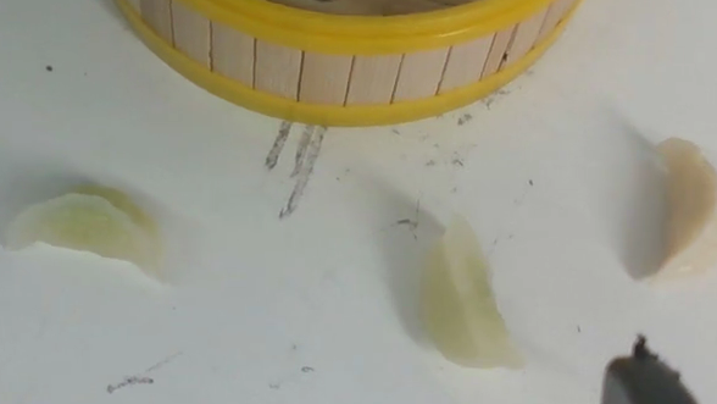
Q: How far is point <71, 79> from me, looking through this camera? Give it in centimetres. Roughly is fine. Leave out the unit.
A: 44
Q: So how far away from us is point <165, 363> in this picture? Give it in centimetres. Roughly is fine. Leave out the unit.
A: 40
Q: From the camera, how far is point <373, 300>? Give it in centimetres. Roughly is fine. Leave out the unit.
A: 41
Q: Compute the depth difference, point <549, 71> minus point <399, 18>. Give it in centimetres. Roughly is fine. Leave out the unit.
A: 7
Q: Compute the depth of point <477, 193> in camera coordinates. Give it in centimetres. Roughly is fine. Leave out the unit.
A: 44
Q: distance camera point <79, 328>
Give it in centimetres. Roughly is fine. Leave out the unit.
A: 40
Q: what is distance between point <373, 300> and point <71, 79>
Give it in centimetres. Roughly is fine. Leave out the unit.
A: 15
